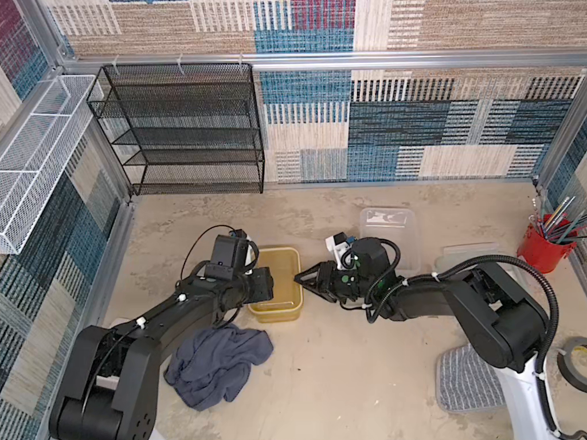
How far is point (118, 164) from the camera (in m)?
1.01
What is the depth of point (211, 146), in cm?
116.4
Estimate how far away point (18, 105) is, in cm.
83.1
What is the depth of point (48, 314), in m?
0.91
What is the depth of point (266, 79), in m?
1.02
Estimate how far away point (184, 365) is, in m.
0.86
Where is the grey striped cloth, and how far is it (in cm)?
(465, 383), 87.0 cm
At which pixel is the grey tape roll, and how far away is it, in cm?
(566, 369), 86.9 cm
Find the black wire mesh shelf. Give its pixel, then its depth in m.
(173, 128), 1.114 m
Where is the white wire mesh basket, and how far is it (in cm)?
(8, 200), 73.9 cm
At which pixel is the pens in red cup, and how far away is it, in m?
(562, 223), 1.001 m
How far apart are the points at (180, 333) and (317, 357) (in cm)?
41.7
